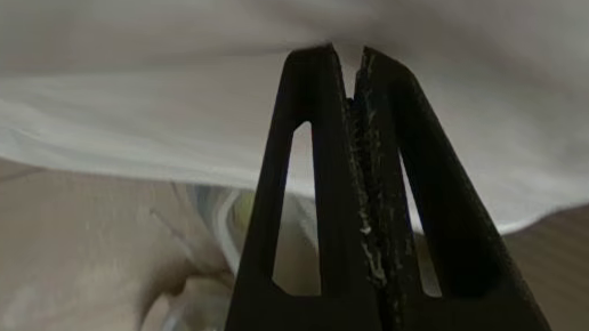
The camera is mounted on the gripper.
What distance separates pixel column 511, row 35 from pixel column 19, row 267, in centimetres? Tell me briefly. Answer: Around 56.0cm.
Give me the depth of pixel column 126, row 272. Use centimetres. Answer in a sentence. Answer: It's 64.7cm away.
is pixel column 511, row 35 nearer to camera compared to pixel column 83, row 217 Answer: Yep.
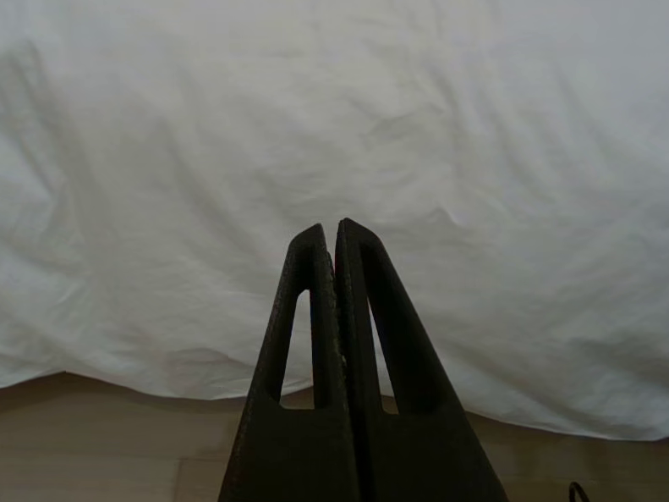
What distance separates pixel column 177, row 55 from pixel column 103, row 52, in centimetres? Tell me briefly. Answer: Around 5.2cm.
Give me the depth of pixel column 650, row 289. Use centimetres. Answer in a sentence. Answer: It's 43.4cm away.
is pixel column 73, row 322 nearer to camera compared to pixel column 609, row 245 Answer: Nope.
